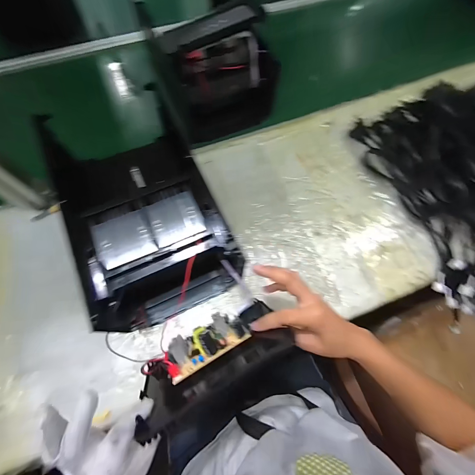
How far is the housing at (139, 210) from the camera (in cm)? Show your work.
Edges: (45, 115), (108, 331)
Actual size: about 36.8 cm
Size in the image = sqrt((108 - 45)^2 + (331 - 115)^2) = 225 px
Focal length: about 250 px
Depth = focal length * actual size / size in the image = 250 * 36.8 / 225 = 40.9 cm
